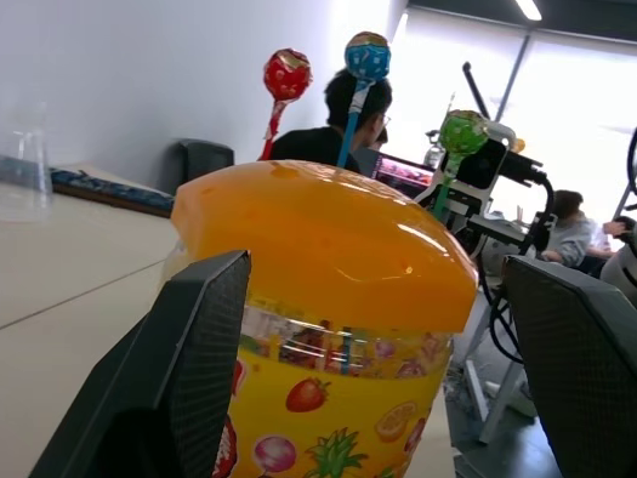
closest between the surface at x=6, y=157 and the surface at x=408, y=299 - The surface at x=408, y=299
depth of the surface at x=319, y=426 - 176mm
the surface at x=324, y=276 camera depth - 160mm
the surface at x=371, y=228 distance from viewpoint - 173mm
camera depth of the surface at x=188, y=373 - 66mm
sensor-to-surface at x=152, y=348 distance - 65mm
